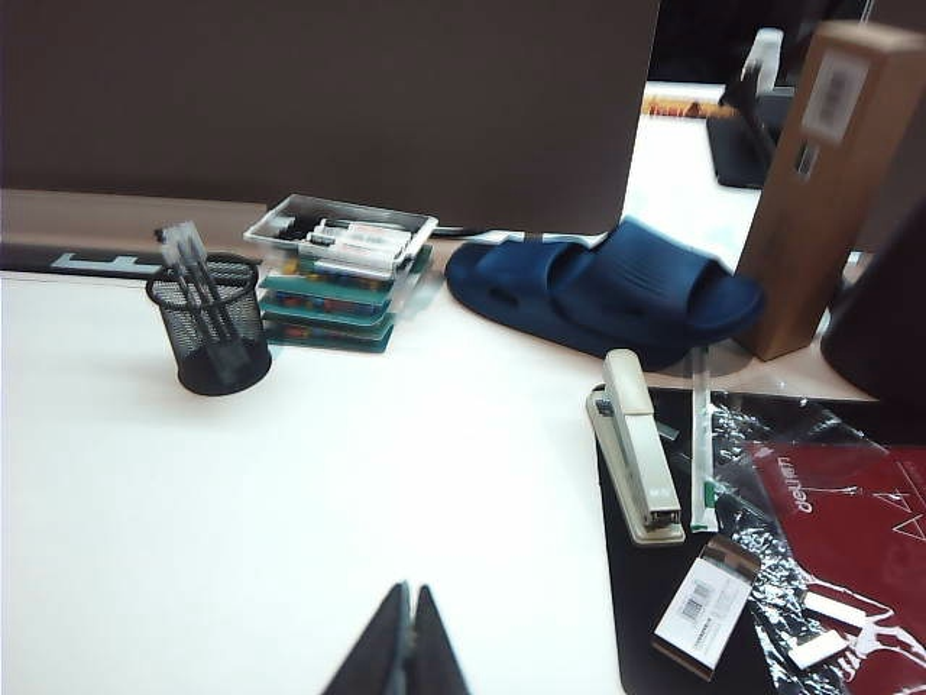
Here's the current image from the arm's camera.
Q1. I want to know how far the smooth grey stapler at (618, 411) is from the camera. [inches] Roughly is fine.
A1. About 21 in

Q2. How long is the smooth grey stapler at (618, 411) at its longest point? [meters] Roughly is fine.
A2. About 0.15 m

